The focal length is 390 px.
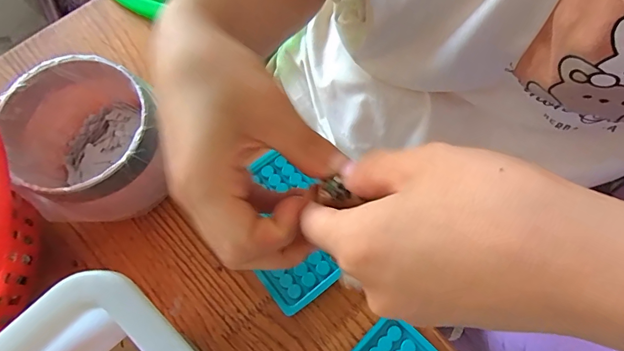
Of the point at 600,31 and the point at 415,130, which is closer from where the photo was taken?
the point at 600,31

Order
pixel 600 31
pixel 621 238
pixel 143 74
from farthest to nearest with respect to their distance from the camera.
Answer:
pixel 143 74, pixel 600 31, pixel 621 238

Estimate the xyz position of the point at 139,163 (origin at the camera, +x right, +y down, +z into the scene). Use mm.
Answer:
(-132, -8, 322)

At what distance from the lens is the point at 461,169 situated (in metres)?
0.121

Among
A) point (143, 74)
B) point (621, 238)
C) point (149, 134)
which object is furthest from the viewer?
point (143, 74)

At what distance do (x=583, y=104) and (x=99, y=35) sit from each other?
1.513 feet

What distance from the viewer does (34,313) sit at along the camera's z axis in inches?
9.15

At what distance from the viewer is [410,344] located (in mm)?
308

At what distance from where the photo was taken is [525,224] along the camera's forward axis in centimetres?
10.0

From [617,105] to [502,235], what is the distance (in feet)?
0.559

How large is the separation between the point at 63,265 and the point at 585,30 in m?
0.422

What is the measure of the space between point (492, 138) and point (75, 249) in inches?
14.90

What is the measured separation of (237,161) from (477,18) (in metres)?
0.168

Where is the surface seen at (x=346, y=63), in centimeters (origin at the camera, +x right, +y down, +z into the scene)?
(3.5, -10.5, 37.1)

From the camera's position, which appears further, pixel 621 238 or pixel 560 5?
pixel 560 5

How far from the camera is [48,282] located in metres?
0.360

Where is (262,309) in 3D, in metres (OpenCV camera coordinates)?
(-0.041, 0.118, 0.341)

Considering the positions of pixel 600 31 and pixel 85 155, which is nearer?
pixel 600 31

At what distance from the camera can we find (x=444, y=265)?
0.113m

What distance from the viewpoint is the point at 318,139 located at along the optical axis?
0.181 m

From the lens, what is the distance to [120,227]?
0.378 metres

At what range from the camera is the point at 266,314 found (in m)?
0.339
